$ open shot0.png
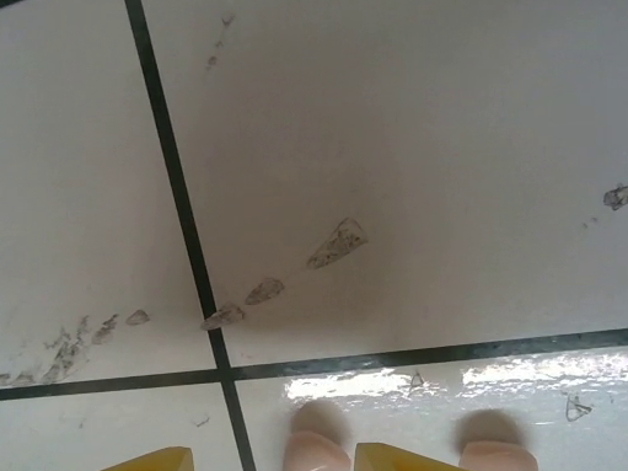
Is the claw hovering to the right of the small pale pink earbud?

No.

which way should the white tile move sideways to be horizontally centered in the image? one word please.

Left.

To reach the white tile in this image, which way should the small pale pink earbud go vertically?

Up.

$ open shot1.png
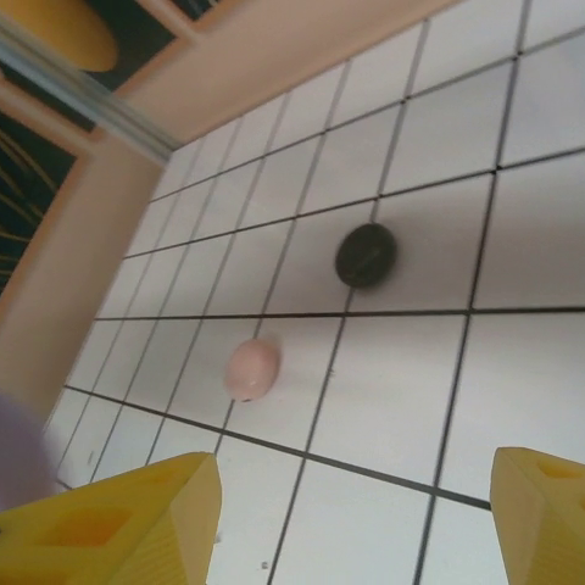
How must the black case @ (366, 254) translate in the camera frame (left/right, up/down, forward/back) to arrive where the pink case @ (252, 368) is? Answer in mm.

84 mm left; 84 mm down; 32 mm forward.

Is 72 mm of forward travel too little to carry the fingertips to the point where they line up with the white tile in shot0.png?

No.

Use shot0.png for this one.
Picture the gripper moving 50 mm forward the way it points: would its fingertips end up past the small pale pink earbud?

Yes.

